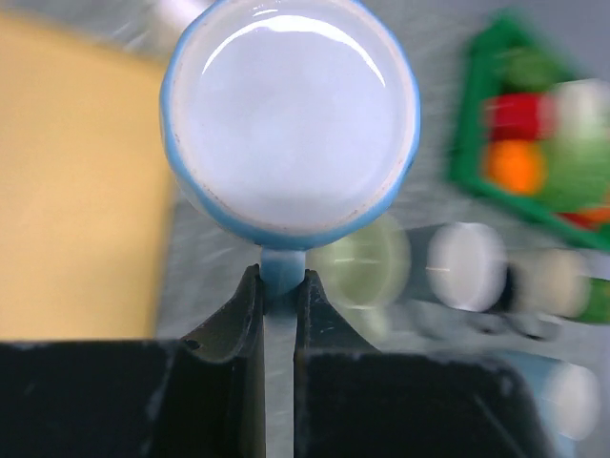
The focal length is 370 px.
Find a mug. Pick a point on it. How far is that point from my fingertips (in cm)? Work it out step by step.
Where the fingertips would meet: at (288, 275), depth ≈ 14.9 cm
Mug: at (291, 114), depth ≈ 10.4 cm
Ahead = object depth − fingertip depth = 10.4 − 14.9 = -4.5 cm
Right of the fingertips ≈ 0.2 cm
Down from the fingertips ≈ -5.0 cm
Total distance = √(ahead² + right² + down²) = √((-4.5)² + 0.2² + (-5.0)²) = 6.7 cm
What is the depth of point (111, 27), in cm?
31.8
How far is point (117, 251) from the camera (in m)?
0.313
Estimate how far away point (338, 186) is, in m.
0.107
